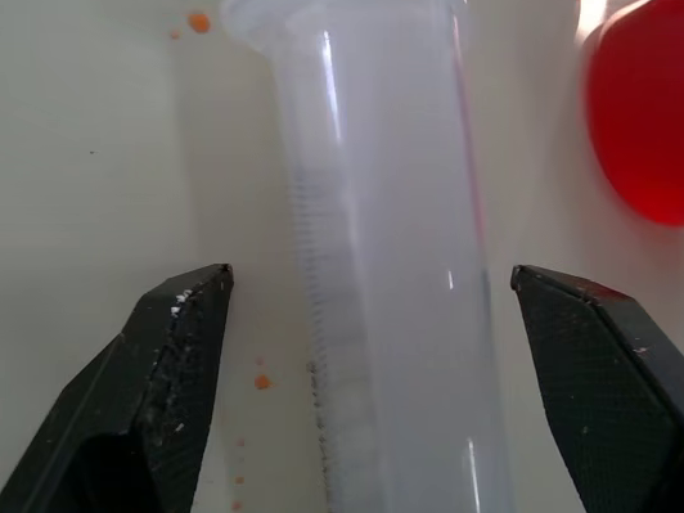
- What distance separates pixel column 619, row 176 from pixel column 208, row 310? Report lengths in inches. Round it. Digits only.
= 5
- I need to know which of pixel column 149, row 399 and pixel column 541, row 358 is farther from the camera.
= pixel column 541, row 358
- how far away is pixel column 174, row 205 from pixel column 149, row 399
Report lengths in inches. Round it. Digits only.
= 2
